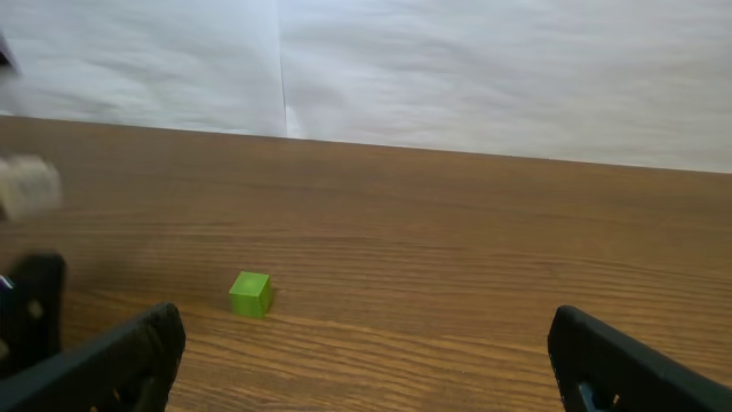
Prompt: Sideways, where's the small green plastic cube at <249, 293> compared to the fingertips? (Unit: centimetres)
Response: It comes to 9.6 cm to the left.

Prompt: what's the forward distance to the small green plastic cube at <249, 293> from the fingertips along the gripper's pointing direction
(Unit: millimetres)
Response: 160 mm.

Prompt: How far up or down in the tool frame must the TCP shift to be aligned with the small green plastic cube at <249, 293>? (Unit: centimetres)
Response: The gripper should go 13.0 cm down.

